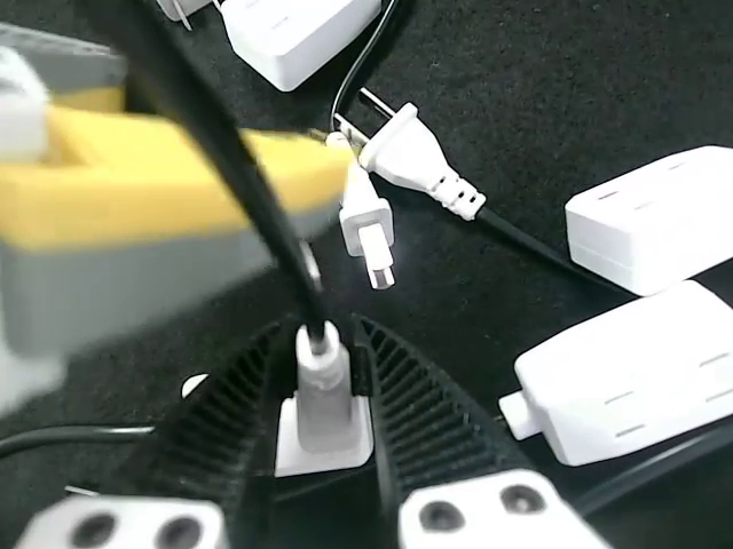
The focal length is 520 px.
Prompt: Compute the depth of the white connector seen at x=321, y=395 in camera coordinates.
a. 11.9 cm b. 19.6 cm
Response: a

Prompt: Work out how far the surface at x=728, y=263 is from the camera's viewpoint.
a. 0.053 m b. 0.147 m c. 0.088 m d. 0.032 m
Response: b

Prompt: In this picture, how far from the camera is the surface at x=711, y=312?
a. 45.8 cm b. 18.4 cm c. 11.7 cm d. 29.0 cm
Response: c

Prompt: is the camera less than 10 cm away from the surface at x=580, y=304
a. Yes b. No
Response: b

